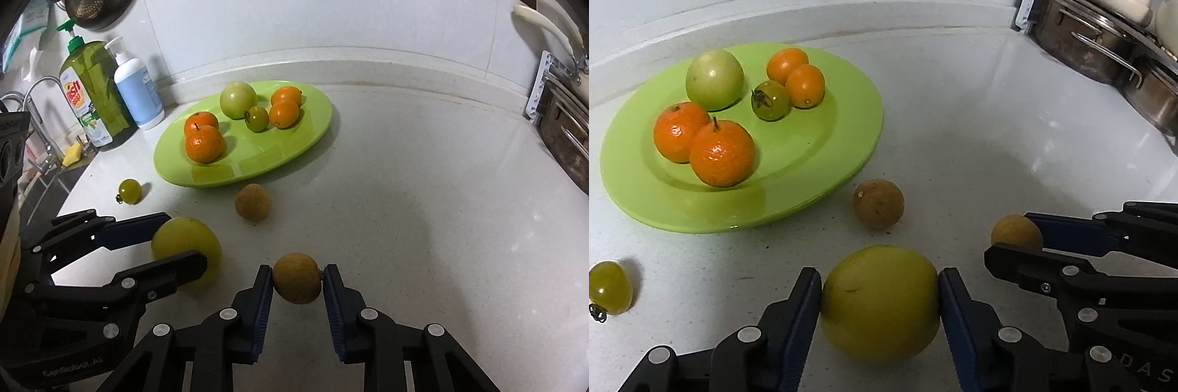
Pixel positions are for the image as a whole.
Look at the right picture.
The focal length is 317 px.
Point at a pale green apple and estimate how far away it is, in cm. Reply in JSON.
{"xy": [715, 79], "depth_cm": 20.6}
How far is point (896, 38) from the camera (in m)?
0.378
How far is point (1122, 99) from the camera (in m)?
0.430
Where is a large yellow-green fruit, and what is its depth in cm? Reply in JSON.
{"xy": [879, 302], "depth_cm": 10.2}
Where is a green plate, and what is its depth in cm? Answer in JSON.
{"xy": [826, 165], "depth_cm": 19.1}
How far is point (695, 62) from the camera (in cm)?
20.2
